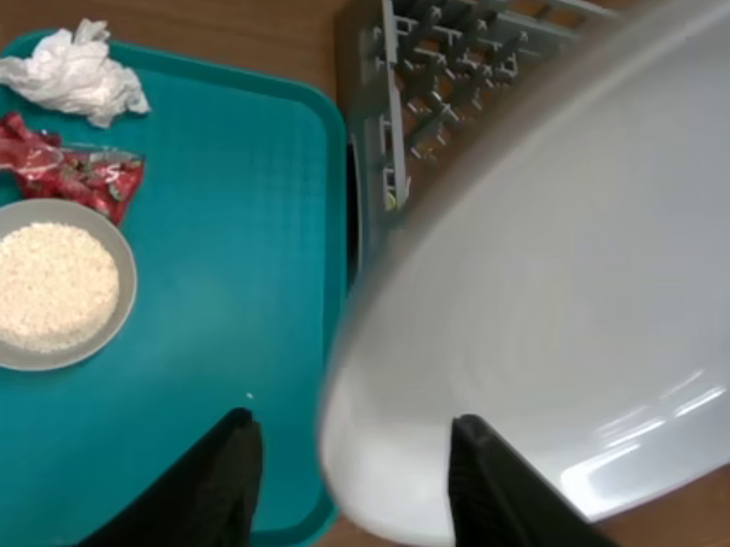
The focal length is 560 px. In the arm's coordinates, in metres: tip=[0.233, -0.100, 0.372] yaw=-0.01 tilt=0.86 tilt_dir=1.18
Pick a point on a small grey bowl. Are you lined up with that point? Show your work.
Small grey bowl: at (30, 211)
Going straight down, the gripper lands at: (149, 426)
Error right in the picture ≈ -0.102 m
Error up in the picture ≈ 0.147 m
Picture right, in the arm's axes = (cos(yaw), sin(yaw)) = (cos(-0.01), sin(-0.01)) = (1.000, -0.010)
Picture up, in the arm's axes = (-sin(yaw), cos(yaw)) = (0.010, 1.000)
Move = error right * picture right + error up * picture up = -0.102 * (1.000, -0.010) + 0.147 * (0.010, 1.000) = (-0.101, 0.148) m
Goal = tip + move = (0.233, -0.100) + (-0.101, 0.148) = (0.132, 0.048) m
Distance to move = sqrt((-0.101)^2 + 0.148^2) = 0.179 m
Lined up (within 0.02 m)? 0.179 >= 0.02, so no
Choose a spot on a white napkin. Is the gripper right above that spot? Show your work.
White napkin: at (68, 78)
Going straight down, the gripper lands at: (149, 426)
Error right in the picture ≈ -0.096 m
Error up in the picture ≈ 0.258 m
Picture right, in the arm's axes = (cos(yaw), sin(yaw)) = (cos(-0.01), sin(-0.01)) = (1.000, -0.010)
Picture up, in the arm's axes = (-sin(yaw), cos(yaw)) = (0.010, 1.000)
Move = error right * picture right + error up * picture up = -0.096 * (1.000, -0.010) + 0.258 * (0.010, 1.000) = (-0.093, 0.259) m
Goal = tip + move = (0.233, -0.100) + (-0.093, 0.259) = (0.140, 0.159) m
Distance to move = sqrt((-0.093)^2 + 0.259^2) = 0.275 m
Lined up (within 0.02 m)? 0.275 >= 0.02, so no
